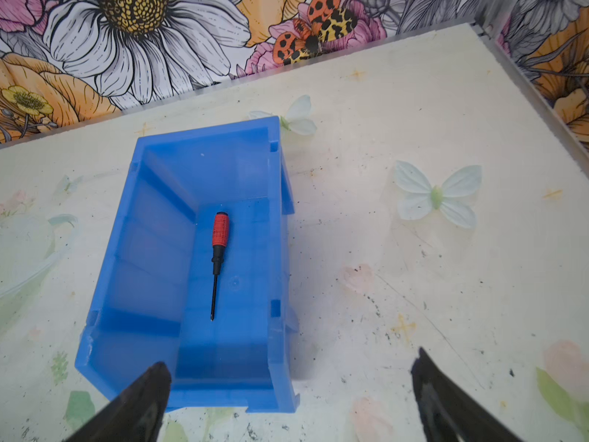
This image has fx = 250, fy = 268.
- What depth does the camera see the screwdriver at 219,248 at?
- 29.8 cm.
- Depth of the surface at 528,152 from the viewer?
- 31.6 cm.
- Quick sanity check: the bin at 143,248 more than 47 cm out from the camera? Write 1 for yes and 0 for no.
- 0
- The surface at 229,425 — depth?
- 23.6 cm.
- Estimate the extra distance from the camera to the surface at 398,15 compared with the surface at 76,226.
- 7.8 cm.
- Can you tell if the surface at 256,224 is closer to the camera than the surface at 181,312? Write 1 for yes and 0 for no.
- 0
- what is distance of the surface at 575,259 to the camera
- 25.7 cm.
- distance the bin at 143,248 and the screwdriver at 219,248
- 8.4 cm.
